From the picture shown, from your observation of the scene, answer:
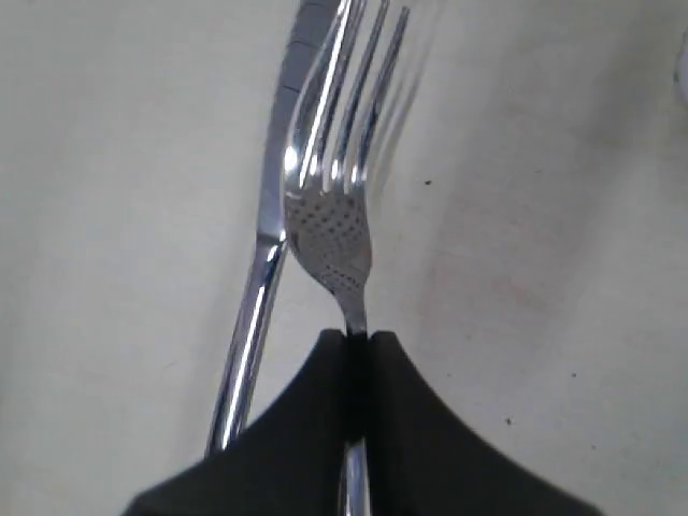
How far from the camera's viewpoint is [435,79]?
172 mm

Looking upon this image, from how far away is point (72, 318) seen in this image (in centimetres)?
19.9

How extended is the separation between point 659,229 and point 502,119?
2.35 inches

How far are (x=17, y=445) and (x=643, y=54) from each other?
0.261m

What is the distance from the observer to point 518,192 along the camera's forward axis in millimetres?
172

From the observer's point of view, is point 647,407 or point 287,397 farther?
point 647,407

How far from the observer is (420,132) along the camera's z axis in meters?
0.175

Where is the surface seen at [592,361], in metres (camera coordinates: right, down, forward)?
(0.082, 0.041, 0.175)

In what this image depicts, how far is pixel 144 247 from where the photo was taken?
0.192 m

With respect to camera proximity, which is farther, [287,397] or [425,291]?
[425,291]

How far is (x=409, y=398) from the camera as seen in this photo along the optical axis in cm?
8.8

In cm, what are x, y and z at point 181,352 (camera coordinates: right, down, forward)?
(-5.9, 4.2, 19.5)

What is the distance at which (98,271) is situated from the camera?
0.196m

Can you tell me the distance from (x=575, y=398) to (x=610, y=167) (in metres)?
0.076

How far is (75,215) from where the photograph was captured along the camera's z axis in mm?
194

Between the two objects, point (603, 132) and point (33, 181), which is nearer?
point (603, 132)

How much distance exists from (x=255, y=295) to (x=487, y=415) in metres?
0.090

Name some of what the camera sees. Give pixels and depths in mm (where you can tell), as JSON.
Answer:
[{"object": "knife", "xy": [263, 270], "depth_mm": 187}, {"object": "table", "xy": [538, 215], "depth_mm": 172}, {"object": "steel fork", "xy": [334, 205]}]
